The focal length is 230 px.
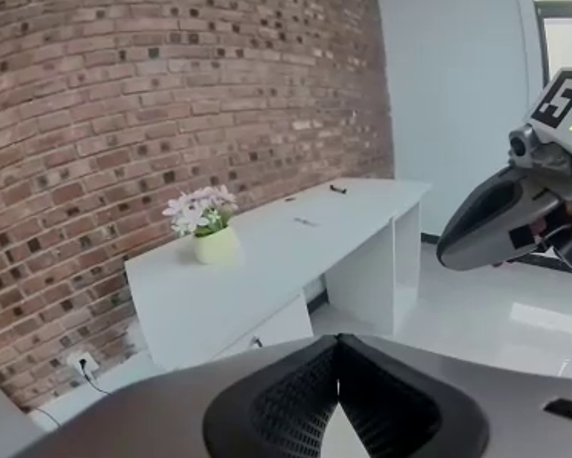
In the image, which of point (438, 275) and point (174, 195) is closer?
point (174, 195)

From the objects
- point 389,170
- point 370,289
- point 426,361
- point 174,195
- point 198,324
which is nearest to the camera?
point 426,361

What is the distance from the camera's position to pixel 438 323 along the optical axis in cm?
107.0

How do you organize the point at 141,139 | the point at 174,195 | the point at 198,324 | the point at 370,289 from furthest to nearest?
1. the point at 370,289
2. the point at 174,195
3. the point at 141,139
4. the point at 198,324

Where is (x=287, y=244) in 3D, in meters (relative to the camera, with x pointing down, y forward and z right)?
(0.045, 0.691, 0.004)

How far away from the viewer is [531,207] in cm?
10.9

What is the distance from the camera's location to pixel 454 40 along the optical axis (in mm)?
1063

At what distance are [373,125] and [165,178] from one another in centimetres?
143.0

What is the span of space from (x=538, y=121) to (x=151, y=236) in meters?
1.069

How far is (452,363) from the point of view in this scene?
2.44 inches

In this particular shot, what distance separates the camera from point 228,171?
102.4 cm

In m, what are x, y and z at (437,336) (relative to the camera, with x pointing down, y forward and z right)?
(0.584, 0.994, 0.758)

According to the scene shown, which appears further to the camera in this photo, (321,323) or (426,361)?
(321,323)

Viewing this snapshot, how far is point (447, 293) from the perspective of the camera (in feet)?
4.060

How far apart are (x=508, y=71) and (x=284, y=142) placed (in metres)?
1.548

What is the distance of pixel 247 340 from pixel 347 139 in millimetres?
1327

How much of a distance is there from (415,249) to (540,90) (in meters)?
1.364

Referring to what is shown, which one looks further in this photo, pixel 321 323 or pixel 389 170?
pixel 389 170

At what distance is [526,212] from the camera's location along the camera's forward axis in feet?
0.363

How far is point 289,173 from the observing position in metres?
1.211

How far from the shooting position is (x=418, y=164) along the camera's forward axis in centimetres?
166.8

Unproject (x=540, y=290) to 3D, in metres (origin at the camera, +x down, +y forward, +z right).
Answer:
(0.439, 0.931, 1.595)

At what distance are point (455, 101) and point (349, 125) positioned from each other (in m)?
0.836
